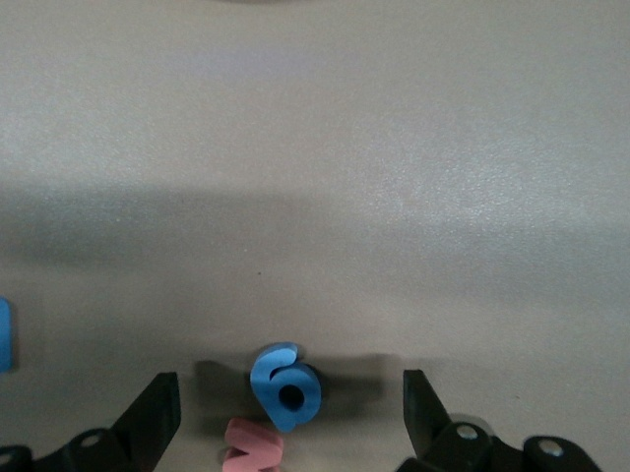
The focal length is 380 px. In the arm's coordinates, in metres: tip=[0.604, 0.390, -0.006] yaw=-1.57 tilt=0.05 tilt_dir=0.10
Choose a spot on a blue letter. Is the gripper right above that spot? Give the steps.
Blue letter: pixel (285, 386)
Spot straight below the gripper: (292, 376)
Offset right in the image ≈ -0.002 m
Offset up in the image ≈ -0.002 m
Image right, in the arm's axes = (cos(yaw), sin(yaw)) = (cos(-1.57), sin(-1.57)) = (0.001, -1.000)
Image up, in the arm's axes = (-sin(yaw), cos(yaw)) = (1.000, 0.001)
Move = offset right × image right + offset up × image up = -0.002 × (0.001, -1.000) + (-0.002) × (1.000, 0.001) = (-0.002, 0.002) m
Target = tip + move = (0.604, 0.390) + (-0.002, 0.002) = (0.602, 0.392) m
Distance to move = √((-0.002)² + 0.002²) = 0.003 m
Lined up (within 0.02 m)? 0.003 < 0.02, so yes
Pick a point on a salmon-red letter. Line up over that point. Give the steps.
Salmon-red letter: pixel (251, 447)
Spot straight below the gripper: (292, 376)
Offset right in the image ≈ -0.016 m
Offset up in the image ≈ -0.025 m
Image right, in the arm's axes = (cos(yaw), sin(yaw)) = (cos(-1.57), sin(-1.57)) = (0.001, -1.000)
Image up, in the arm's axes = (-sin(yaw), cos(yaw)) = (1.000, 0.001)
Move = offset right × image right + offset up × image up = -0.016 × (0.001, -1.000) + (-0.025) × (1.000, 0.001) = (-0.025, 0.016) m
Target = tip + move = (0.604, 0.390) + (-0.025, 0.016) = (0.579, 0.406) m
Distance to move = √((-0.025)² + 0.016²) = 0.030 m
Lined up before moving (within 0.02 m)? 0.030 ≥ 0.02, so no
